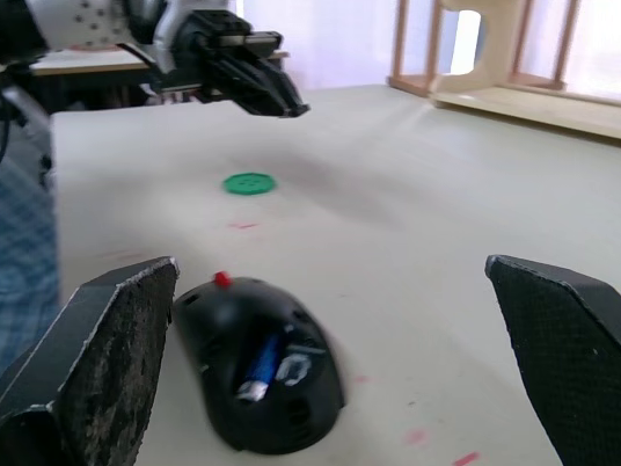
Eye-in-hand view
- Point to a battery, then give the depth in millimetres.
- [262, 369], 189 mm
